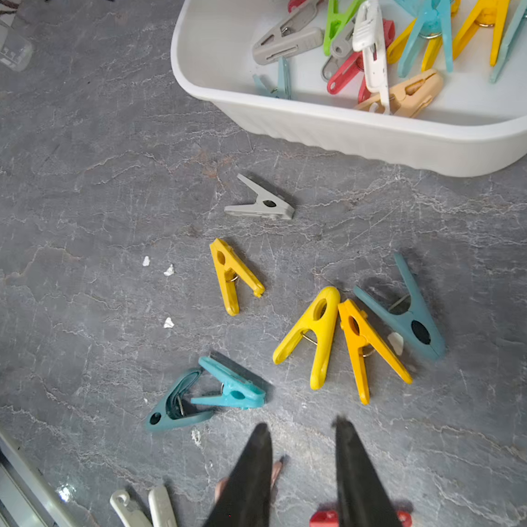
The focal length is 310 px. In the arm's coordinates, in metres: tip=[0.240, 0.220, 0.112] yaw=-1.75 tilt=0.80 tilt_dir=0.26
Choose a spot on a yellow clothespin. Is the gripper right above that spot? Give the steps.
Yellow clothespin: pixel (230, 267)
Where the gripper would land: (364, 401)
Offset right in the image ≈ -0.093 m
Offset up in the image ≈ 0.081 m
Image right, in the arm's axes = (cos(yaw), sin(yaw)) = (cos(-1.75), sin(-1.75)) = (-0.178, -0.984)
Image up, in the arm's axes = (-sin(yaw), cos(yaw)) = (0.984, -0.178)
Move = offset right * image right + offset up * image up = -0.093 * (-0.178, -0.984) + 0.081 * (0.984, -0.178) = (0.096, 0.077) m
New position = tip + move = (0.240, 0.220) + (0.096, 0.077) = (0.336, 0.297) m
Distance to move = sqrt(0.096^2 + 0.077^2) = 0.123 m
Lined up (within 0.02 m)? 0.123 >= 0.02, so no
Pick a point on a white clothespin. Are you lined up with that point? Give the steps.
White clothespin: pixel (132, 514)
Where the gripper would land: (364, 401)
Offset right in the image ≈ -0.175 m
Offset up in the image ≈ -0.084 m
Image right, in the arm's axes = (cos(yaw), sin(yaw)) = (cos(-1.75), sin(-1.75)) = (-0.178, -0.984)
Image up, in the arm's axes = (-sin(yaw), cos(yaw)) = (0.984, -0.178)
Move = offset right * image right + offset up * image up = -0.175 * (-0.178, -0.984) + (-0.084) * (0.984, -0.178) = (-0.052, 0.187) m
New position = tip + move = (0.240, 0.220) + (-0.052, 0.187) = (0.188, 0.407) m
Distance to move = sqrt((-0.052)^2 + 0.187^2) = 0.194 m
Lined up (within 0.02 m)? 0.194 >= 0.02, so no
